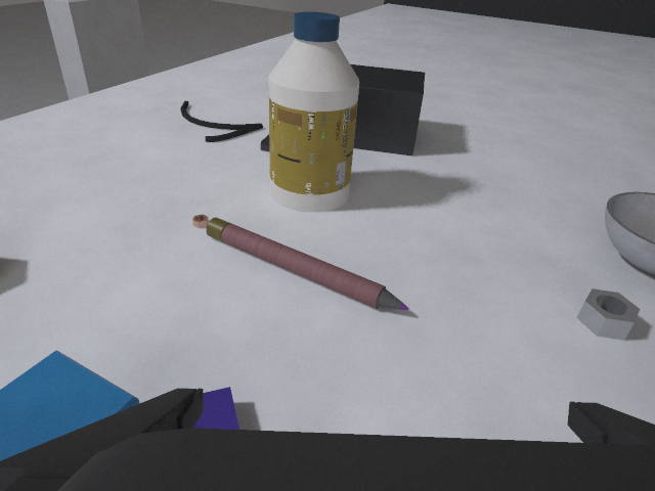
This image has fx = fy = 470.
Horizontally, the box at (388, 108) is offset from the gripper to the right.
The gripper is lined up with the bottle at (312, 118) once it moves 1 in to the left and 4 in up.
To touch the marker at (304, 265), the robot must shift its gripper 1 in to the left, 0 in up and 7 in forward.
The hand is nearer to either the nut at (606, 320) or the block at (54, 403), and that one is the block.
The fingertips would draw even with the bottle at (312, 118) after a forward move of 8 in.
